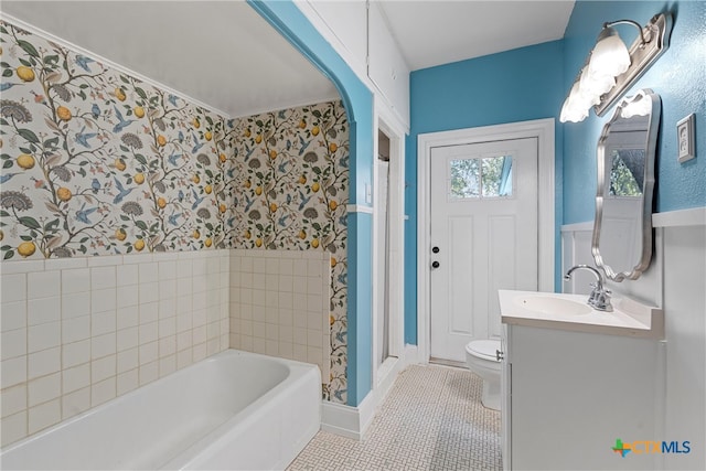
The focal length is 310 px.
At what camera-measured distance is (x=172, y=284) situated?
1.86 meters

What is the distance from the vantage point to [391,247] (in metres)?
2.75

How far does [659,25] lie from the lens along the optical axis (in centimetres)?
103

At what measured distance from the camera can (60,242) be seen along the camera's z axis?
136 centimetres

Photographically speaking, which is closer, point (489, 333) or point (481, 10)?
point (481, 10)

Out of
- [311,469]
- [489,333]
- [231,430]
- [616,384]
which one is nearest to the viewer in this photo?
[616,384]

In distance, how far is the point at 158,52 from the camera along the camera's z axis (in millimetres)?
1501

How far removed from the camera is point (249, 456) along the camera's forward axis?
134 cm

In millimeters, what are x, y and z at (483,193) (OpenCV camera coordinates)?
(1105, -354, 2645)

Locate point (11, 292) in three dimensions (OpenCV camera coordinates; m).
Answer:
(-1.31, 0.22, 1.20)

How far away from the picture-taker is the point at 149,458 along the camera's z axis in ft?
5.04

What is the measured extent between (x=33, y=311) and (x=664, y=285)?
231 cm

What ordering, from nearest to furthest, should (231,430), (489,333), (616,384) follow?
(616,384) → (231,430) → (489,333)

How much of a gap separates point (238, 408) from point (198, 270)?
898 millimetres

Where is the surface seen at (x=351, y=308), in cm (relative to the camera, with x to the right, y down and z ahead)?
(-1, 43, 187)

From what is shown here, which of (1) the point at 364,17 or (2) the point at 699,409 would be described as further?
(1) the point at 364,17

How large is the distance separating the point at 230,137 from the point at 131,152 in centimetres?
72

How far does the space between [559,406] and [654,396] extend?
277mm

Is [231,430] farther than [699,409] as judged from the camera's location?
Yes

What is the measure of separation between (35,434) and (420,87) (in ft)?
10.7

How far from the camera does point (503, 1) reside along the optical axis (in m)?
2.05

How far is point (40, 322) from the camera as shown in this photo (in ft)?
4.20

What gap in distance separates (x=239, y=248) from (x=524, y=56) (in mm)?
2667
